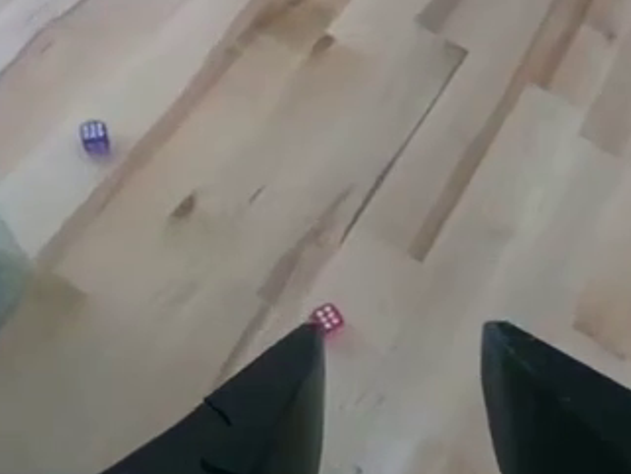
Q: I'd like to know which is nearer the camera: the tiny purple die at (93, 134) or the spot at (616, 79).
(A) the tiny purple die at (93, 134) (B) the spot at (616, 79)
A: A
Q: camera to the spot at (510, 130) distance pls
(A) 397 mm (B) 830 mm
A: A
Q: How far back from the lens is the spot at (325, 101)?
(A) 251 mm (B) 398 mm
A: B
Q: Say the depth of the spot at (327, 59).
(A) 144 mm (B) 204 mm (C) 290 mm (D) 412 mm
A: D
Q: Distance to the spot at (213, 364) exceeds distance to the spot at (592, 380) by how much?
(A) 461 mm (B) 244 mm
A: B
